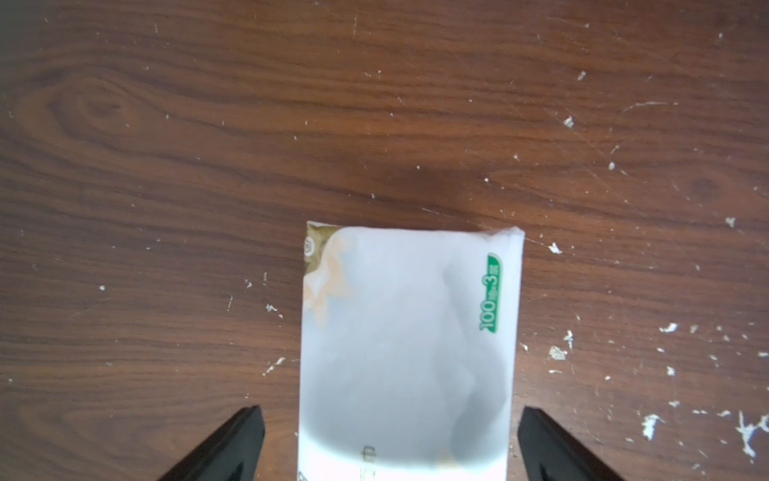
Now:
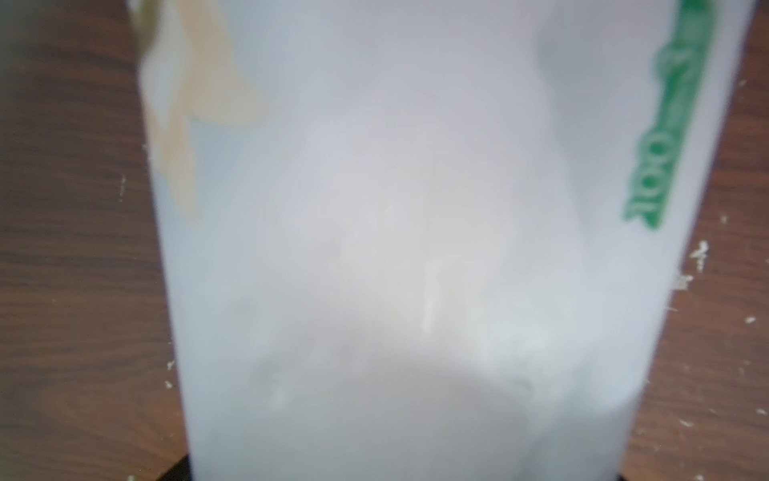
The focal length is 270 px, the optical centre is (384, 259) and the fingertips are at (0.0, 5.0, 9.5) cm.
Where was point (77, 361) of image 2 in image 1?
[184, 410]
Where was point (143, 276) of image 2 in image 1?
[234, 354]
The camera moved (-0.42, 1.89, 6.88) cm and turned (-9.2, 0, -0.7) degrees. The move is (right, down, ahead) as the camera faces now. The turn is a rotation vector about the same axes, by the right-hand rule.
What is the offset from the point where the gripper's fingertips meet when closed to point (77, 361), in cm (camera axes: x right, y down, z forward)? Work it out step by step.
Same point in image 1: (184, 410)
Lens distortion: small
Without the rotation = (184, 410) rotated by (9.2, 0, 0.7) degrees = (197, 355)
Disparity in x = 197 - 77 = 120 px
Pixels from centre = 197 - 384 = -187 px
Depth = (focal length · move right - pixels from centre · move ahead) / disparity = (270 · (-0.42) - (-187) · 6.88) / 120 = (-113.4 - (-1286.56)) / 120 = 1173.16 / 120 = 9.8 cm
Right of the camera ≈ -11.3 cm
Down from the camera ≈ 3.4 cm
From the fingertips = (right, down, depth) - fingertips = (-11.3, 3.4, 9.8) - (0.0, 5.0, 9.5) = (-11.3, -1.6, 0.3) cm
If I closed now, would that point be between the fingertips? no
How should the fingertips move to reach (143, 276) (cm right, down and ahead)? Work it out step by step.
Same point in image 1: (234, 354)
Lens distortion: small
Without the rotation = (234, 354) rotated by (9.2, 0, 0.7) degrees = (239, 306)
Disparity in x = 239 - 143 = 96 px
Pixels from centre = 239 - 384 = -145 px
Depth = (focal length · move right - pixels from centre · move ahead) / disparity = (270 · (-0.42) - (-145) · 6.88) / 96 = (-113.4 - (-997.6)) / 96 = 884.2 / 96 = 9.2 cm
Right of the camera = (x - centre x) · depth / focal length = (143 - 384) · 9.2 / 270 = -8.2 cm
Down from the camera = (y - centre y) · depth / focal length = (276 - 259) · 9.2 / 270 = 0.6 cm
From the fingertips = (right, down, depth) - fingertips = (-8.2, 0.6, 9.2) - (0.0, 5.0, 9.5) = (-8.2, -4.4, -0.3) cm
If I closed now, would that point be between the fingertips? no
